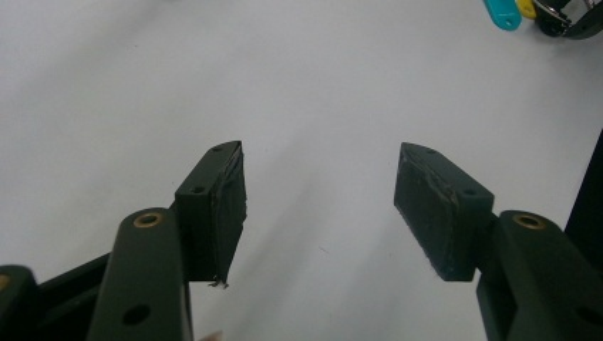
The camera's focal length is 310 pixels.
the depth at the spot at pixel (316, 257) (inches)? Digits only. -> 6.3
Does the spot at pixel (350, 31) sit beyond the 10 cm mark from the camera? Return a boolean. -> true
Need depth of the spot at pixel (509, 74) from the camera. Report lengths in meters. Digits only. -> 0.220
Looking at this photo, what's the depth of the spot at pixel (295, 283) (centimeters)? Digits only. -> 15.4
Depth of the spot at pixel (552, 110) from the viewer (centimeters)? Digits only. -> 21.3
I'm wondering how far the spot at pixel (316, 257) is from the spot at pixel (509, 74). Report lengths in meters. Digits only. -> 0.192
